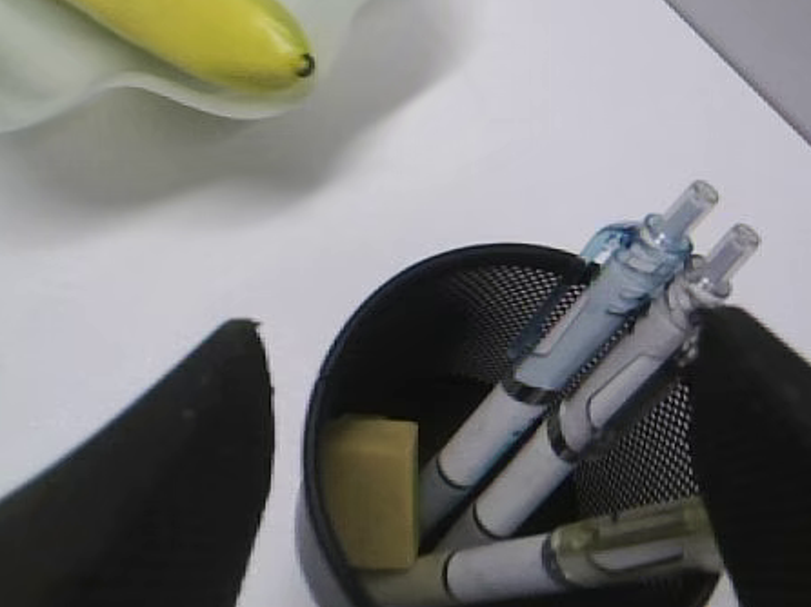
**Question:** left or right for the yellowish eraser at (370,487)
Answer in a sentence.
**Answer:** The yellowish eraser at (370,487) is positioned to the gripper's left.

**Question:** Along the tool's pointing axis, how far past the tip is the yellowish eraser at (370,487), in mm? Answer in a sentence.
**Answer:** The forward offset of the yellowish eraser at (370,487) from the gripper's fingertips along the approach axis is 46 mm.

